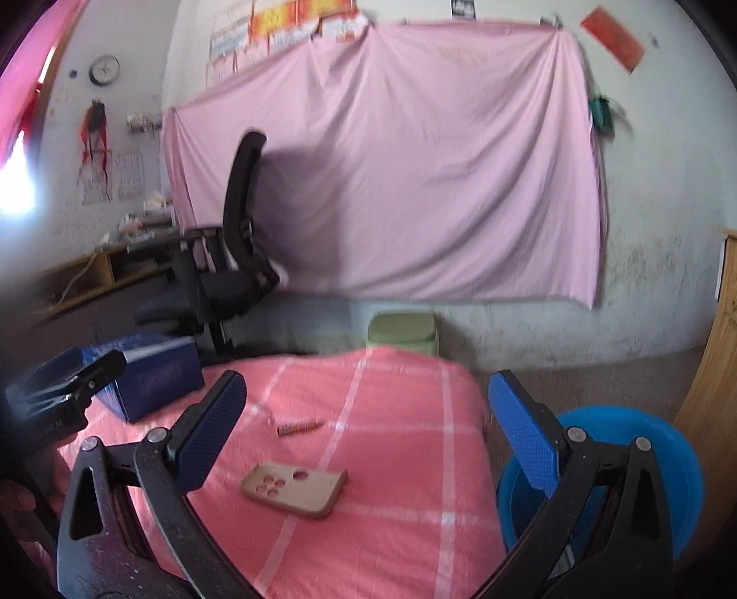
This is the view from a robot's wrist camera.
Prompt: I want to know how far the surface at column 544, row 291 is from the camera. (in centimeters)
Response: ~93.4 cm

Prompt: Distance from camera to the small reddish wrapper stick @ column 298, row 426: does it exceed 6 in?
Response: Yes

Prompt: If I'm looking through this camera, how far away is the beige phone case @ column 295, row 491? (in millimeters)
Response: ~171 mm

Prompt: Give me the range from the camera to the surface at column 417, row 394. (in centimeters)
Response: ~29.4 cm

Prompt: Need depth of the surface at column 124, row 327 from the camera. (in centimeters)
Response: ~82.2 cm

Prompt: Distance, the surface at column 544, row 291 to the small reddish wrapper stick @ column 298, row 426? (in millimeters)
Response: ~1026 mm

